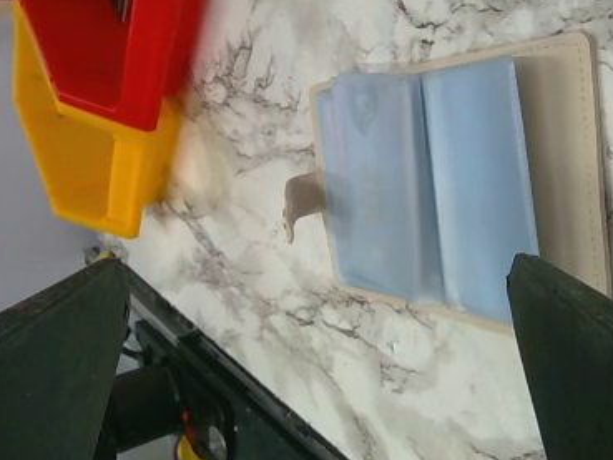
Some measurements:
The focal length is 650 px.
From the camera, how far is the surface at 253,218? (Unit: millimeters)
412 millimeters.
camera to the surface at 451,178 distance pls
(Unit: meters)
0.244 meters.
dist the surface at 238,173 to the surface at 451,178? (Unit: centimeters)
20.0 centimeters.
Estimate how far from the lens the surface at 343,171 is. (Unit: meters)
0.303 meters.
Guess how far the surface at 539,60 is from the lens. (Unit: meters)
0.207 meters.
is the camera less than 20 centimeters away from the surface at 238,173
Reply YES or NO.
NO.
